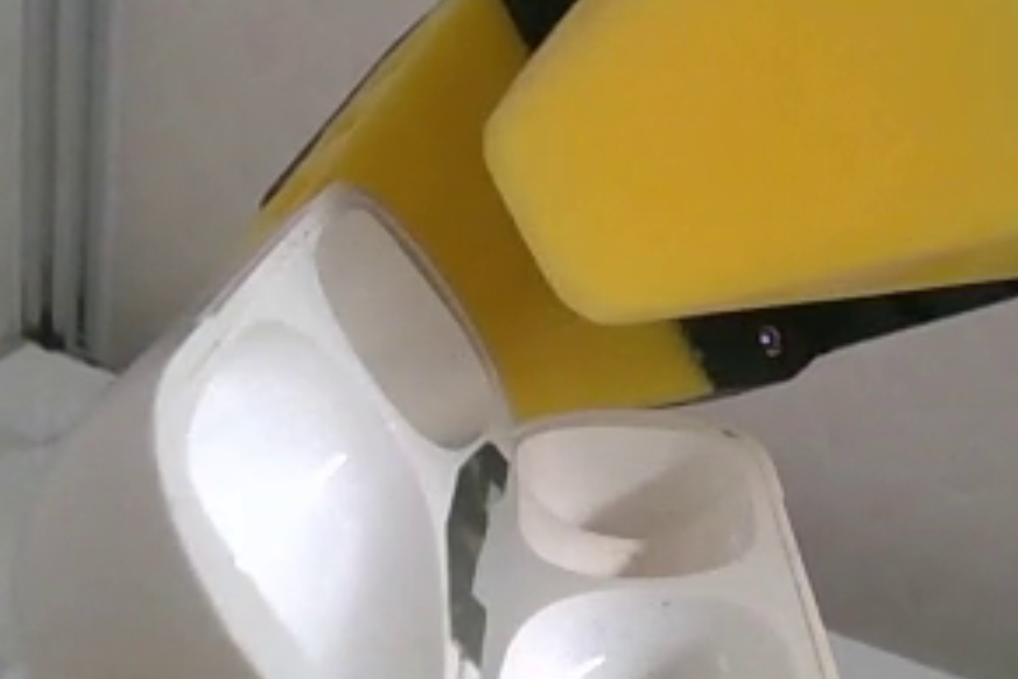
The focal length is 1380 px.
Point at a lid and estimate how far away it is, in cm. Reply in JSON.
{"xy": [239, 579], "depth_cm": 6.1}
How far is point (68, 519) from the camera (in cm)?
6.4
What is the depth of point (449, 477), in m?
0.08
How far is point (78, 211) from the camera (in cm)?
81.8
